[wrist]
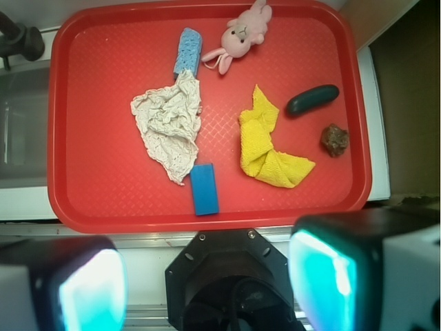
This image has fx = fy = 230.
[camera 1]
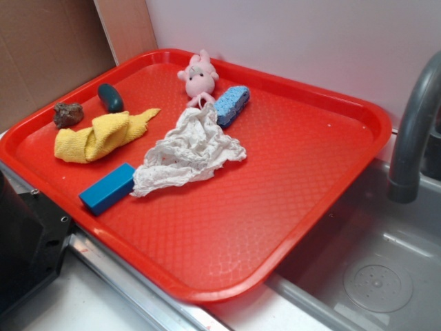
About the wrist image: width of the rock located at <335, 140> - 3.4 cm.
